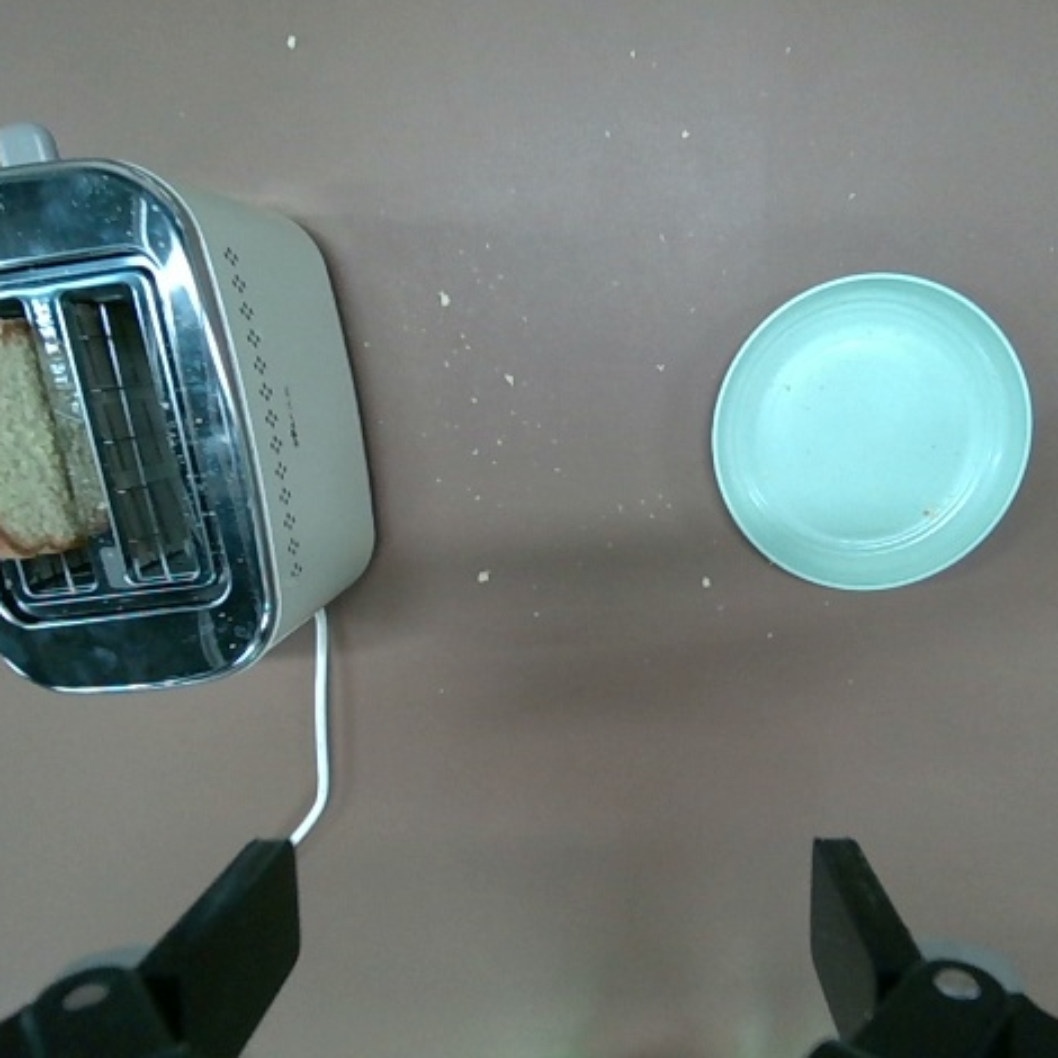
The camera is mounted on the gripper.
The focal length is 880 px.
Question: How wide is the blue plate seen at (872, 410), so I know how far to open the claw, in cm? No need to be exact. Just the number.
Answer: 20

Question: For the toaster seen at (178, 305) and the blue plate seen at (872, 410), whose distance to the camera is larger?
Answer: blue plate

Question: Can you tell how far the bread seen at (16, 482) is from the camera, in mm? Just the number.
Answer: 382

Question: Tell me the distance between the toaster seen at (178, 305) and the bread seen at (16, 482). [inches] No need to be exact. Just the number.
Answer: 4

